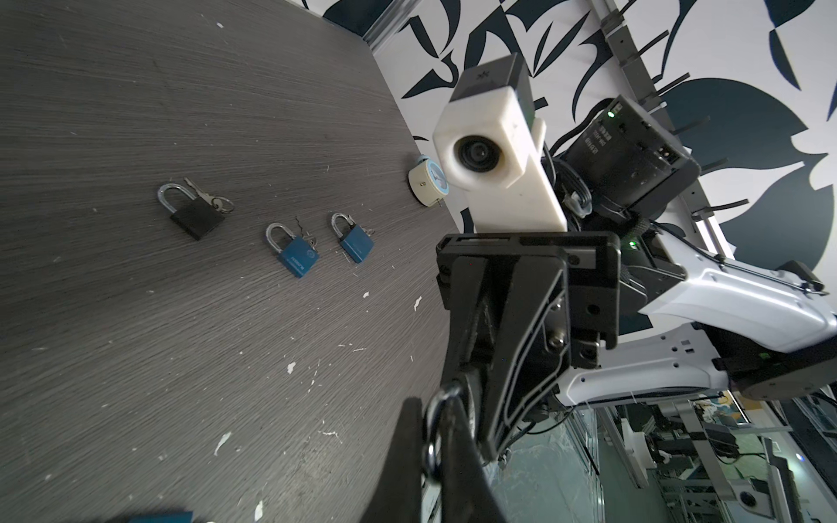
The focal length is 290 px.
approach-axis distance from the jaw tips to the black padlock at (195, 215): 19.7 cm.
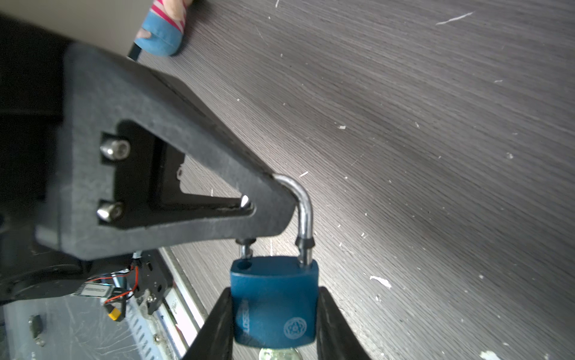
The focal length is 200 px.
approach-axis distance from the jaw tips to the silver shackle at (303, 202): 0.8 cm.
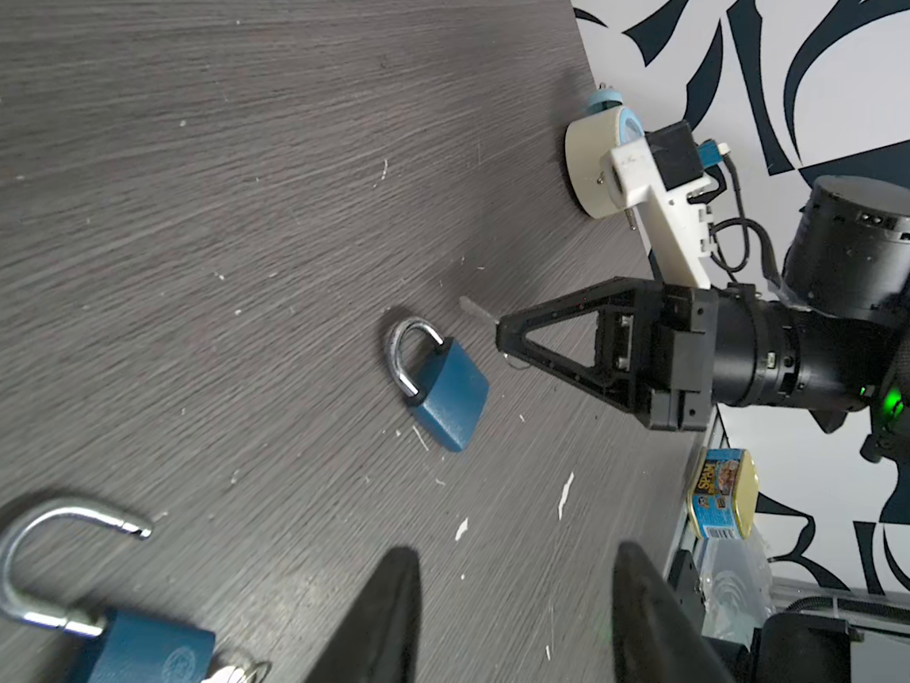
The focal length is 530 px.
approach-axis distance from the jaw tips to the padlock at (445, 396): 16.1 cm.
